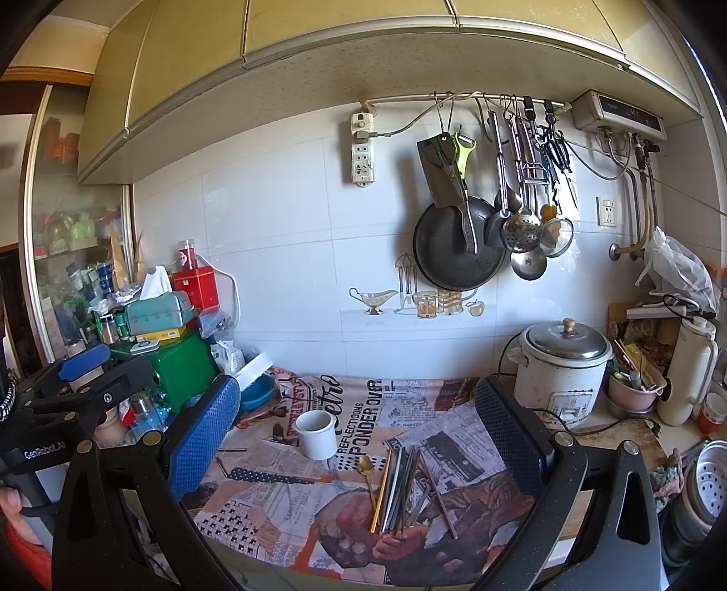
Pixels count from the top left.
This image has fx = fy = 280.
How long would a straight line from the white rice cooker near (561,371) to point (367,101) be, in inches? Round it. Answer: 31 in
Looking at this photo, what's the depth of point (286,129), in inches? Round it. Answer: 27 in
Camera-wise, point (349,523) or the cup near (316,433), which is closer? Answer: point (349,523)
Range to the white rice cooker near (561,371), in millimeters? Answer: 469 mm
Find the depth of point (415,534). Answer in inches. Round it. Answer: 14 in
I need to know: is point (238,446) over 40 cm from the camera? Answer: yes
